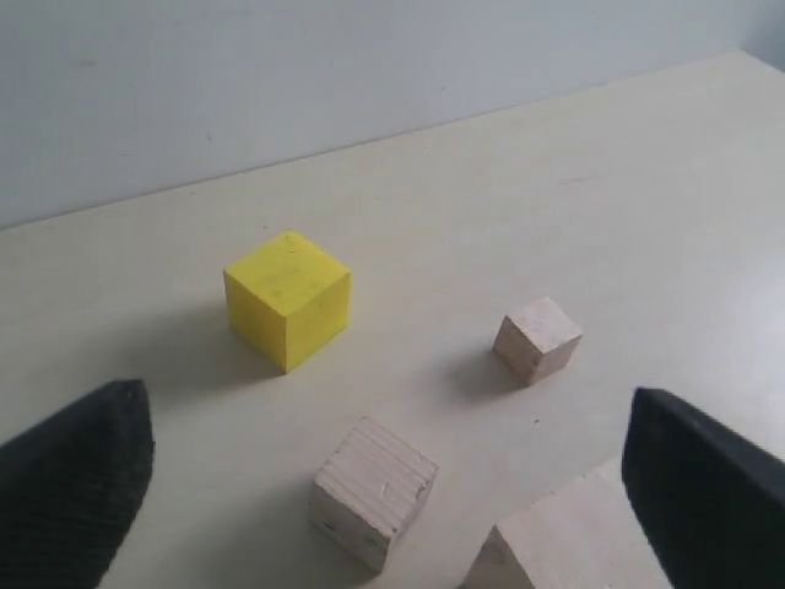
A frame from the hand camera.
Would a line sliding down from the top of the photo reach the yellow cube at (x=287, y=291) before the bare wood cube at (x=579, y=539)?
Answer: yes
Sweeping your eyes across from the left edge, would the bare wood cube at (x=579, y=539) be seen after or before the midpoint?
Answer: after
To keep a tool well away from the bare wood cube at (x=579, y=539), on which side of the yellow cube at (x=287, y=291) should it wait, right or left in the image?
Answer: left
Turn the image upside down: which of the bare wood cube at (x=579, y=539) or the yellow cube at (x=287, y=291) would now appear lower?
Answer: the yellow cube
